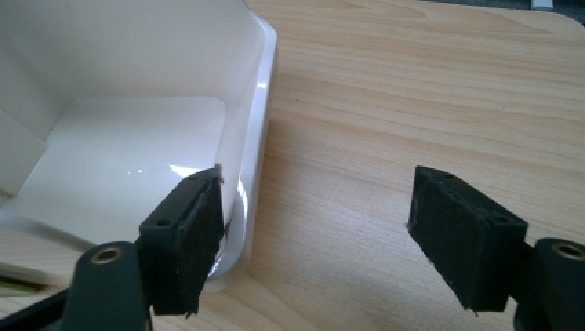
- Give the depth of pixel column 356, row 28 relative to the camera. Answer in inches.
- 9.4 in
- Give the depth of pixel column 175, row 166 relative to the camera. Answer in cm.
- 18.5 cm
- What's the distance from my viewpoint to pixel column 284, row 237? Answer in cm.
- 15.6 cm
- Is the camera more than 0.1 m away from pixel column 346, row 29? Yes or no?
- yes
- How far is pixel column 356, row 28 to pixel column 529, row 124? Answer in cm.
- 13.9 cm
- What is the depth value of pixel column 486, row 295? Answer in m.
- 0.069 m
